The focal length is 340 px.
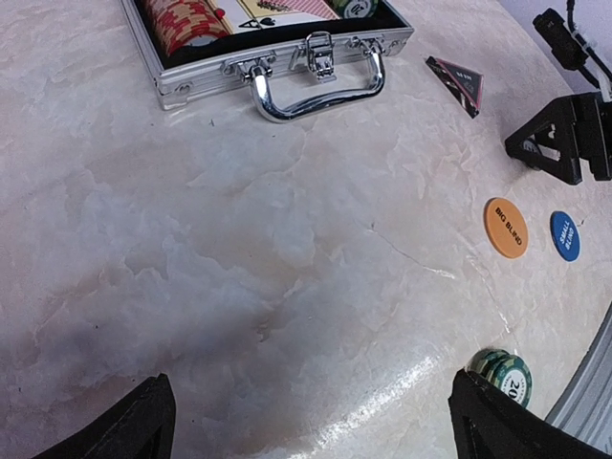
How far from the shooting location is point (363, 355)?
17.1cm

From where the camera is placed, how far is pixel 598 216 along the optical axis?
11.56 inches

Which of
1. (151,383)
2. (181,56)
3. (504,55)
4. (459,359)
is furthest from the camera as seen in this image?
(504,55)

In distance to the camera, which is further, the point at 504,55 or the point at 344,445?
the point at 504,55

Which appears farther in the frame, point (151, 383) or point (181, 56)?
point (181, 56)

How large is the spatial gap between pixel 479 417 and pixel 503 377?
0.410 feet

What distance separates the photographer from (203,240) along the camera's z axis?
0.168m

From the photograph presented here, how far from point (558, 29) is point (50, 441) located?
404 mm

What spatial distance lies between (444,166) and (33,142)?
0.280m

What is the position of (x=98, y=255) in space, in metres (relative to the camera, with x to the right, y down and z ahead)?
(-0.106, 0.013, 0.149)

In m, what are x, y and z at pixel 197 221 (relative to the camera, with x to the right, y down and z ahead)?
(-0.057, -0.005, 0.170)

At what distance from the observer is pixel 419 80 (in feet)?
0.857

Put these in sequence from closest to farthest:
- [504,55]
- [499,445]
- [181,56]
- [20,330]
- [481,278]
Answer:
1. [499,445]
2. [20,330]
3. [181,56]
4. [481,278]
5. [504,55]

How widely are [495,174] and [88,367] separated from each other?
31.0 centimetres

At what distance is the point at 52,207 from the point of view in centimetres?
14.8

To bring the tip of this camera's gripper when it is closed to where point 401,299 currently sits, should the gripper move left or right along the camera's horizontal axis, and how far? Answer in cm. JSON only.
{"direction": "right", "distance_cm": 5.3}

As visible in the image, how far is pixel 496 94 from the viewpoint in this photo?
29.7 centimetres

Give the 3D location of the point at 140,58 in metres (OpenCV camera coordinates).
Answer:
(-0.115, -0.118, 0.194)

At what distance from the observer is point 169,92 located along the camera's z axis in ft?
0.566

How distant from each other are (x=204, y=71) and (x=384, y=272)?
15.5cm

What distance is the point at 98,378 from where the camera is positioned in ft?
0.427

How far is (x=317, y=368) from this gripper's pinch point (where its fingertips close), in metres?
0.071

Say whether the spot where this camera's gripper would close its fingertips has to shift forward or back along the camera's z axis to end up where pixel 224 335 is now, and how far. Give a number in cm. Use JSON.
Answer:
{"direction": "forward", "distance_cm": 6.1}

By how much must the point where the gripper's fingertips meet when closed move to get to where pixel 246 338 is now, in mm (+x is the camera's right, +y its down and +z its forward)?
(-31, 2, 64)

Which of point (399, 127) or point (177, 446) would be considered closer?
point (177, 446)

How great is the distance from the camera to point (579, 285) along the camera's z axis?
0.243 meters

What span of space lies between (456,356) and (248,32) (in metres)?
0.238
